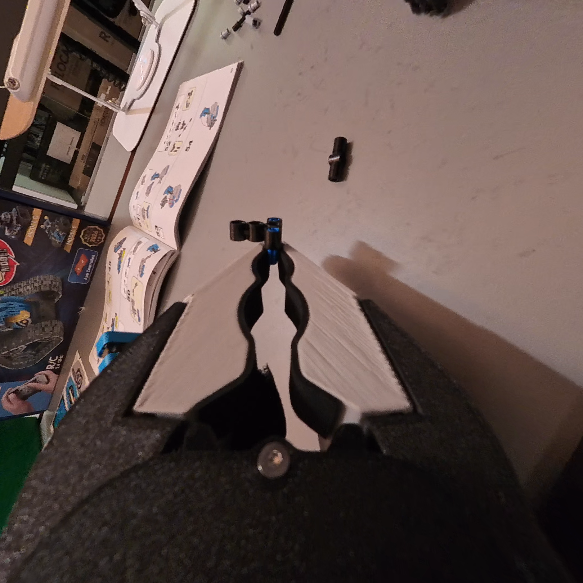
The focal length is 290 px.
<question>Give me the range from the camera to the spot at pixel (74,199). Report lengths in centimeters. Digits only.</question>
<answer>324.3</answer>
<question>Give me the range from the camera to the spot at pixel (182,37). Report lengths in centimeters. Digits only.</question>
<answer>34.9</answer>
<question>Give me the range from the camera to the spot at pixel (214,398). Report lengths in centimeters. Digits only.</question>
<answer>6.7</answer>
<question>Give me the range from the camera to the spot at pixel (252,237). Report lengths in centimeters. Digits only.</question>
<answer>12.7</answer>
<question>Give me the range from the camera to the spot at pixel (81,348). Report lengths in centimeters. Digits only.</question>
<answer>40.4</answer>
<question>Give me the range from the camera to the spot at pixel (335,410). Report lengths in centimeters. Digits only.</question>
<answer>7.0</answer>
